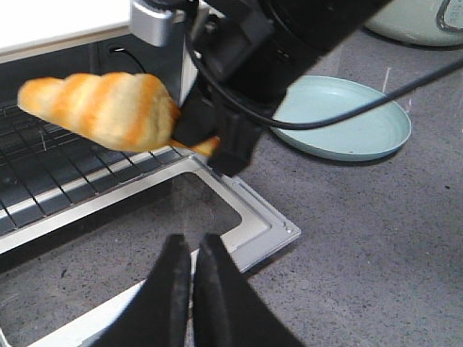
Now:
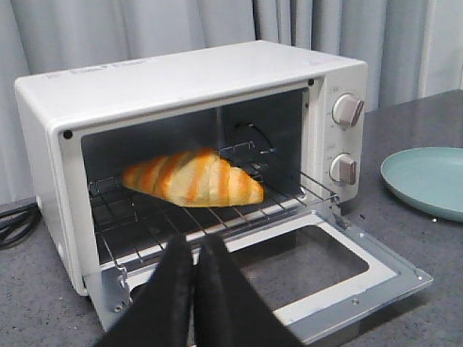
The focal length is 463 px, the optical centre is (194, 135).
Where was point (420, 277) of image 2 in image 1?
[289, 230]
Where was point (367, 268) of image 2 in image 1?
[240, 221]
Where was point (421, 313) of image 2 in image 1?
[287, 262]
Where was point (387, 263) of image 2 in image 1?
[258, 214]
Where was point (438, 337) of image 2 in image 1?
[300, 287]
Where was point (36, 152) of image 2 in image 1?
out of view
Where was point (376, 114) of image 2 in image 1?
hidden
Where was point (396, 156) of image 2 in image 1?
hidden
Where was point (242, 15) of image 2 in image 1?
out of view
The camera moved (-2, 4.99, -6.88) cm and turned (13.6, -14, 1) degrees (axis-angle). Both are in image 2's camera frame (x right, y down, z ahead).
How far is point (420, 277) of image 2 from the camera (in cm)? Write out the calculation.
In image 1: (289, 230)
Lens distortion: small
With the camera's turn undone = (289, 230) rotated by (-13.6, 14, -1) degrees = (434, 365)
Parallax in y = 365 − 277 = 88 px
Pixels from centre = 365 − 135 = 230 px
Depth = (focal length × move down − pixels from centre × move ahead) / parallax = (463 × 4.99 − 230 × (-6.88)) / 88 = (2310.37 − (-1582.4)) / 88 = 3892.77 / 88 = 44.2 cm
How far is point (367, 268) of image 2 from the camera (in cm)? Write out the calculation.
In image 1: (240, 221)
Lens distortion: small
With the camera's turn undone = (240, 221) rotated by (-13.6, 14, -1) degrees = (372, 350)
Parallax in y = 350 − 268 = 82 px
Pixels from centre = 350 − 135 = 215 px
Depth = (focal length × move down − pixels from centre × move ahead) / parallax = (463 × 4.99 − 215 × (-6.88)) / 82 = (2310.37 − (-1479.2)) / 82 = 3789.57 / 82 = 46.2 cm
